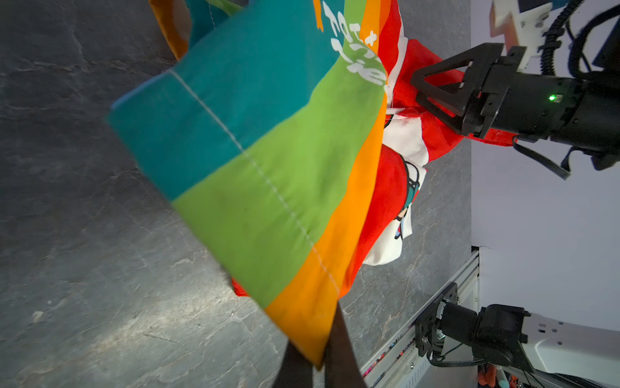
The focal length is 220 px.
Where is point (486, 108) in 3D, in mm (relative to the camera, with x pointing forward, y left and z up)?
(219, -173, 78)

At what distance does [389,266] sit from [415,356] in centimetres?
20.2

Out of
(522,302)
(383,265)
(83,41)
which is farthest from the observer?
(522,302)

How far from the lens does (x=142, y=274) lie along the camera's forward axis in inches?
5.82

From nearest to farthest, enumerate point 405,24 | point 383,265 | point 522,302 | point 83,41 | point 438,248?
point 83,41, point 383,265, point 405,24, point 438,248, point 522,302

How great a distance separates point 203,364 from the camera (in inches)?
6.84

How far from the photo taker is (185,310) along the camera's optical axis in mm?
165

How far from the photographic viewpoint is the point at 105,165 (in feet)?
0.44

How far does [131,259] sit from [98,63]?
0.12m

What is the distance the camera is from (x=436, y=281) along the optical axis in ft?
1.52

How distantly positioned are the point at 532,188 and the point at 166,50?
78.6 cm

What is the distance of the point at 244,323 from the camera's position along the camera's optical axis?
0.19m

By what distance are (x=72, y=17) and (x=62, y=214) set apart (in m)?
0.11

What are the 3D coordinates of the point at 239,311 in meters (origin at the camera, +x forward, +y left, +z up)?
(0.191, 0.066, -0.099)

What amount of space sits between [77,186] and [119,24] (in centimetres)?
9.8

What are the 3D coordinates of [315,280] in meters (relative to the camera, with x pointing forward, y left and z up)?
(0.069, 0.000, -0.027)

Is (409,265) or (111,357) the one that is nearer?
(111,357)

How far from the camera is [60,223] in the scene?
124mm

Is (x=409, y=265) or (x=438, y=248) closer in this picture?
(x=409, y=265)

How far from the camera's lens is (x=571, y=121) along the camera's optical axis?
0.675 feet

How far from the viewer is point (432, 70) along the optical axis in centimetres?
25.8

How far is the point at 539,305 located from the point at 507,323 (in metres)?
0.38

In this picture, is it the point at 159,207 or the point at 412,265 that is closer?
the point at 159,207
